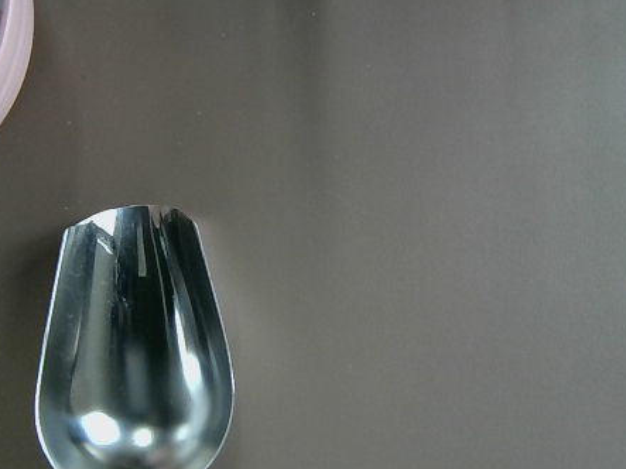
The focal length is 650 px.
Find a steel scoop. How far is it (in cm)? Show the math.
Pixel: (134, 386)
Opposite edges: (38, 371), (232, 395)
Size in pixels = √((232 - 38)² + (395 - 371)²) = 195 px
Real size ≈ 9.6 cm
Depth = focal length × real size / size in pixels = 650 × 9.6 / 195 = 32.0 cm
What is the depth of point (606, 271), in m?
0.349
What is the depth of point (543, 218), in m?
0.350
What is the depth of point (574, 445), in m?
0.347
